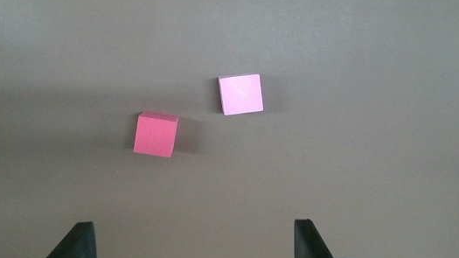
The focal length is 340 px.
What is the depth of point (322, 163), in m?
0.614
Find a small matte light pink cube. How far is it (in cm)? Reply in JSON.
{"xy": [239, 91], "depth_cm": 53.3}
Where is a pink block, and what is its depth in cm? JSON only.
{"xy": [156, 129], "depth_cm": 53.7}
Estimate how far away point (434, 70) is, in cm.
59.5
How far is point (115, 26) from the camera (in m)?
0.574
